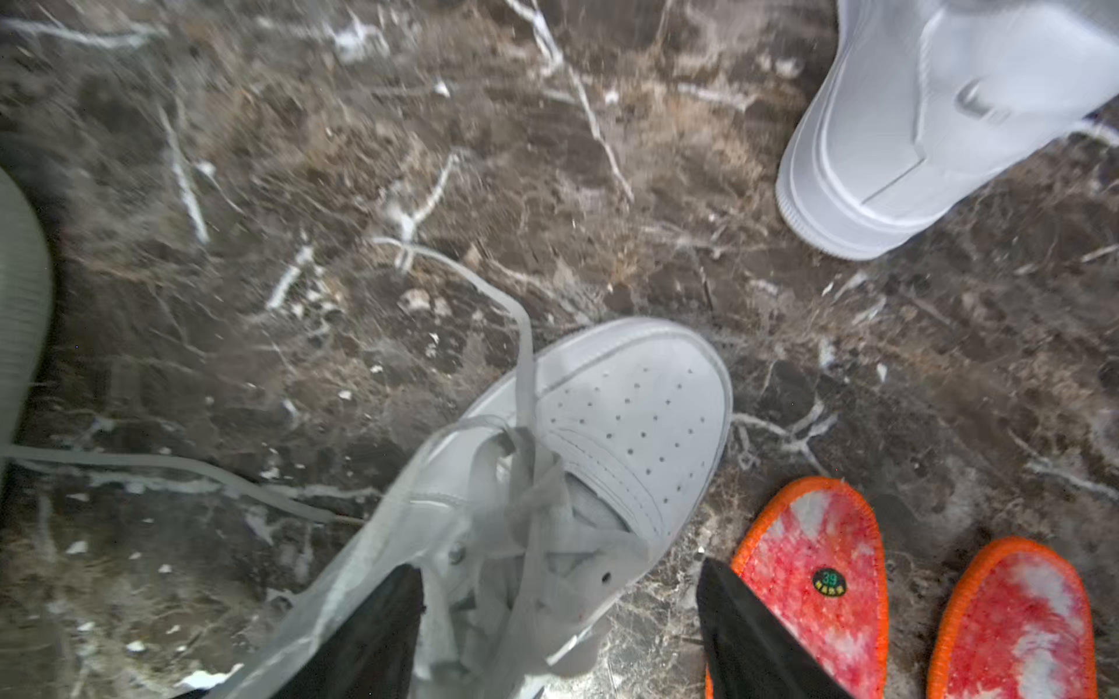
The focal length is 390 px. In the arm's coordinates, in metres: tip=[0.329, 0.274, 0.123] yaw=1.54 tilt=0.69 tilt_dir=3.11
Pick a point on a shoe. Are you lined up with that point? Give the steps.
Shoe: at (957, 83)
Where the gripper would land if it went straight down: (555, 516)
Offset right in the image ≈ 0.135 m
Offset up in the image ≈ 0.144 m
Image right, in the arm's axes = (cos(yaw), sin(yaw)) = (cos(1.54), sin(1.54)) = (0.031, 1.000)
Image up, in the arm's axes = (-sin(yaw), cos(yaw)) = (-1.000, 0.031)
Move = offset right × image right + offset up × image up = 0.135 × (0.031, 1.000) + 0.144 × (-1.000, 0.031) = (-0.140, 0.139) m
Goal = tip + move = (0.329, 0.274) + (-0.140, 0.139) = (0.189, 0.413) m
Distance to move = √((-0.140)² + 0.139²) = 0.197 m
Lined up (within 0.02 m)? 0.197 ≥ 0.02, so no
